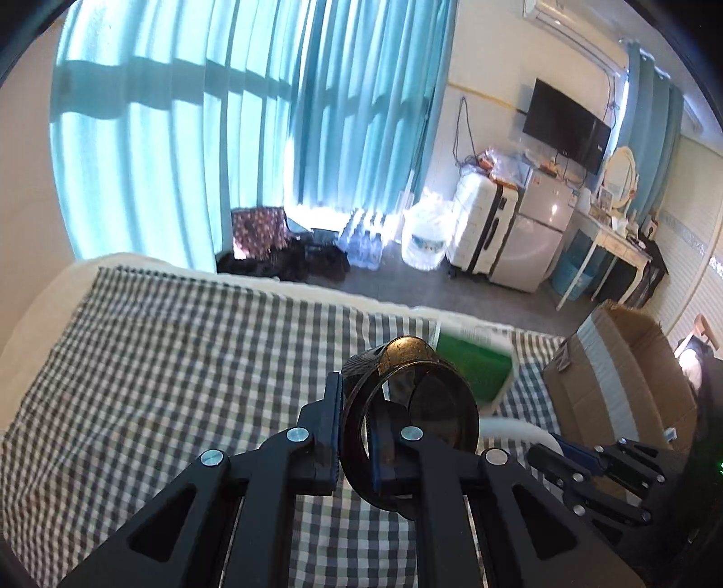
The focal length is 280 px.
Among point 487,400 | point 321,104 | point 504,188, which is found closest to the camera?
point 487,400

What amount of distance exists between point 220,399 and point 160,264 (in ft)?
0.93

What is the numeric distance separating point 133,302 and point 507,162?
1.78 metres

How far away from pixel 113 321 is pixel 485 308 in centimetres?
163.3

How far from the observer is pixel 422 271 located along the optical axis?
1.66 m

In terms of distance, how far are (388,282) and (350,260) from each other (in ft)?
0.82

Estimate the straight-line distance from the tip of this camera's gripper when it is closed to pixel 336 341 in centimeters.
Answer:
21.1

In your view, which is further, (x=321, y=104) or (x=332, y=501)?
(x=321, y=104)

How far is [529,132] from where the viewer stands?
4.090 feet

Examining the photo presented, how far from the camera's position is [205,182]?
88.6cm

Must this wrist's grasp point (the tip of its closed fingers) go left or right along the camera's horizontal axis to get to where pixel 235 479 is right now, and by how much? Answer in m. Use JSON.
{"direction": "left", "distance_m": 0.032}

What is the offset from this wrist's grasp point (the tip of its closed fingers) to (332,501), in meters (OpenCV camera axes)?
(-0.017, 0.141, 0.082)

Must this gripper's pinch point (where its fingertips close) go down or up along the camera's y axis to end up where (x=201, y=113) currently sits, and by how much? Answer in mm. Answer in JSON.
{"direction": "up", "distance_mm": 726}

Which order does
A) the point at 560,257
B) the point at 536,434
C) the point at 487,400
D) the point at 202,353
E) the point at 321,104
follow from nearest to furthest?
the point at 536,434 < the point at 487,400 < the point at 202,353 < the point at 321,104 < the point at 560,257

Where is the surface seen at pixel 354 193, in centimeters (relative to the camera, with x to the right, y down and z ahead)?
(3.0, -84.2, 189.0)

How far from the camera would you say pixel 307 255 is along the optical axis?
1469 millimetres

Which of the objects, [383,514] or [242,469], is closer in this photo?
[242,469]

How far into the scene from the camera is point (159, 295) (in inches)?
13.33

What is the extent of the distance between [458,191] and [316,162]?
0.99m

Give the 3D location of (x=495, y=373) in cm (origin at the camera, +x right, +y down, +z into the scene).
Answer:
(14.3, 6.2, 24.4)

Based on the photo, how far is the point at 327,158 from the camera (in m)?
1.75

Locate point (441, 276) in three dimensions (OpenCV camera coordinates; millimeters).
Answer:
(561, -208, 1653)

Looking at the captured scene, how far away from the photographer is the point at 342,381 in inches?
4.27

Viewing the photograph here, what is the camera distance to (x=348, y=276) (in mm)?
1512

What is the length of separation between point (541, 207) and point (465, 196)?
48.5 centimetres

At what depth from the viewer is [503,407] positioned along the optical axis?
302 millimetres

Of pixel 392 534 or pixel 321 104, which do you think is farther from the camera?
pixel 321 104
